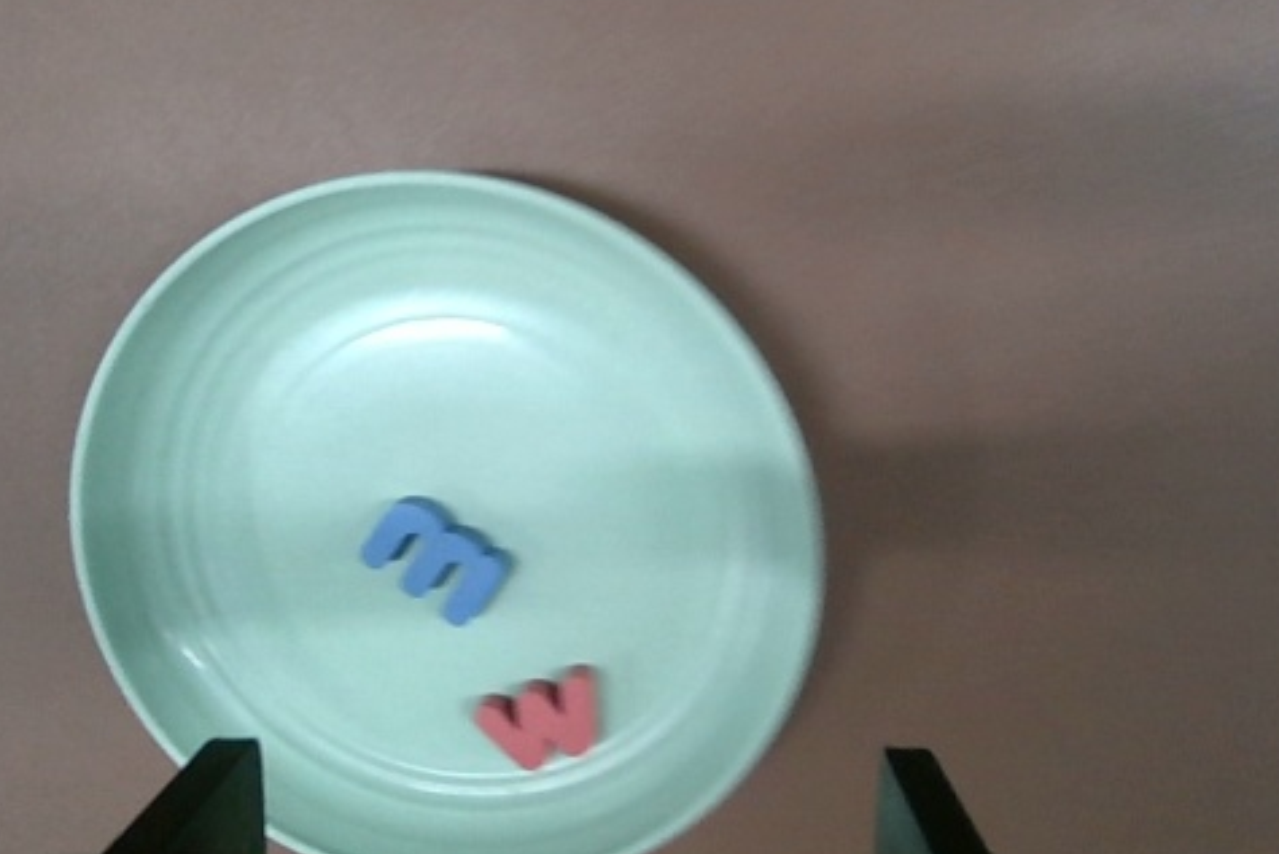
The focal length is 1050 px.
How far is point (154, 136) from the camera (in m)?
0.282
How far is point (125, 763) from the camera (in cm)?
32.7
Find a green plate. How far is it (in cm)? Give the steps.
Position in the image: (173, 421)
Edges: (149, 291), (750, 769)
Span in pixels = sqrt((750 - 149)**2 + (769 - 291)**2) = 768 px
Physical span ~ 19.9 cm
Depth = focal length * physical span / span in pixels = 1050 * 19.9 / 768 = 27.2 cm
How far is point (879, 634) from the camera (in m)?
0.294
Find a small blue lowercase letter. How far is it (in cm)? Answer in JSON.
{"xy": [437, 556], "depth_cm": 28.9}
